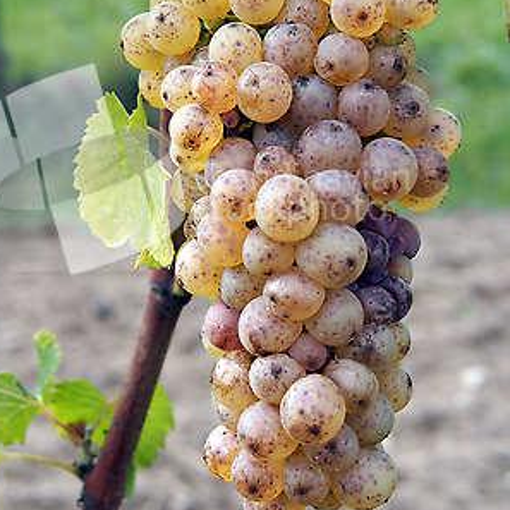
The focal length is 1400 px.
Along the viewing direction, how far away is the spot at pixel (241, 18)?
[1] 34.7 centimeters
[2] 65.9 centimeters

[1]

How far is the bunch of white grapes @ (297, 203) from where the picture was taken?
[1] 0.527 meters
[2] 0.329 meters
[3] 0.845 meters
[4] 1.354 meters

[2]

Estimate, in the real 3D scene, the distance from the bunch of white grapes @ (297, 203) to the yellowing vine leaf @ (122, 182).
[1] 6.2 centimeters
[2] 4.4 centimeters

[1]

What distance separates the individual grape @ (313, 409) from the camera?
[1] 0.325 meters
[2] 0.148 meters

[1]

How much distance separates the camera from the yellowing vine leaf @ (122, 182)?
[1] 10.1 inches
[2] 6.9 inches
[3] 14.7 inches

[3]

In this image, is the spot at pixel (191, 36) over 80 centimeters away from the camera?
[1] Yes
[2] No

[2]

